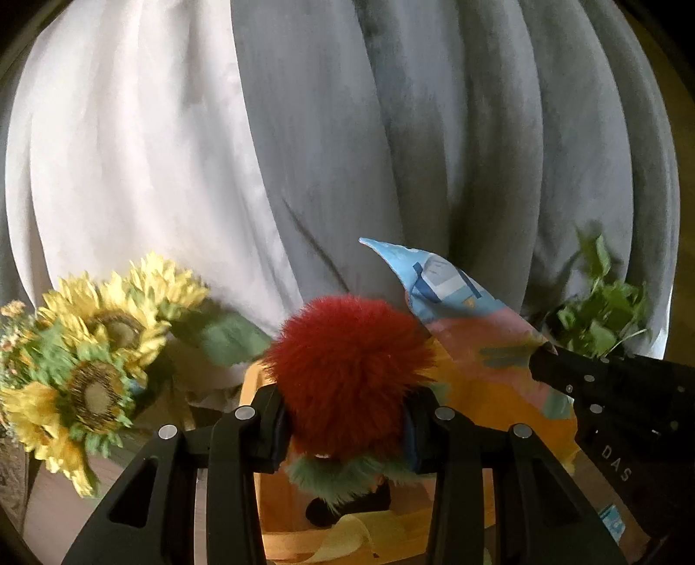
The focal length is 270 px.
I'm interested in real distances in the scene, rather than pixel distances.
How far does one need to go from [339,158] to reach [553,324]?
316 mm

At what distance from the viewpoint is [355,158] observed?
220mm

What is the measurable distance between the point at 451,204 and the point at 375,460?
0.33m

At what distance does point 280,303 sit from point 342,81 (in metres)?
0.25

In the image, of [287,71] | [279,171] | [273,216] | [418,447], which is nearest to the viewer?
[418,447]

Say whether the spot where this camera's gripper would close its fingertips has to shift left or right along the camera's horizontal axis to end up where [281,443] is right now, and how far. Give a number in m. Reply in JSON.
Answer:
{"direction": "left", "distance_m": 0.019}

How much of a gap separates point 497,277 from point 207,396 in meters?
0.44

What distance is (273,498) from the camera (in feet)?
0.52

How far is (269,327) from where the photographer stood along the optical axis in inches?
12.21

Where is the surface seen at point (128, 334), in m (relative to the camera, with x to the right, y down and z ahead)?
(-0.177, 0.032, 0.165)

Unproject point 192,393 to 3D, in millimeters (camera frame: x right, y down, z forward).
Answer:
(-241, 157, 355)

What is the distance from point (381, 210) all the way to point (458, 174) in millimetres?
160

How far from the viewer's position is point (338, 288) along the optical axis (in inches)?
13.70

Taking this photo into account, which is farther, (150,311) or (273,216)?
(273,216)

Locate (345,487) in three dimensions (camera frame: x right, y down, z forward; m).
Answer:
(0.001, 0.072, 0.081)

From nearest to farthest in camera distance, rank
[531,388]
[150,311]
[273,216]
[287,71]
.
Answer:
1. [531,388]
2. [150,311]
3. [287,71]
4. [273,216]

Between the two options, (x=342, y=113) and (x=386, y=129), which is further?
(x=386, y=129)

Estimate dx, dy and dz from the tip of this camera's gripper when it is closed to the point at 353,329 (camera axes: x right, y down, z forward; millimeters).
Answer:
(4, -22, -31)

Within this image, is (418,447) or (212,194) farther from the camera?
(212,194)

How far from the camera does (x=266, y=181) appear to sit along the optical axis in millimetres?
299

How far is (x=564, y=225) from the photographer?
0.884 feet

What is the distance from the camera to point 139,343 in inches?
5.91

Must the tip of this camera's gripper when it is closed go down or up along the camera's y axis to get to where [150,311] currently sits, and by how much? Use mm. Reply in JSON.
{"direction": "up", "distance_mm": 21}

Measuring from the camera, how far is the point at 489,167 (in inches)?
9.65

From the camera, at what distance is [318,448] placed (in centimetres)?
8.4

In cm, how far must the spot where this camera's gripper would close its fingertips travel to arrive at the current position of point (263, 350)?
17.9

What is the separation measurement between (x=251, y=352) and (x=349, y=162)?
0.22 meters
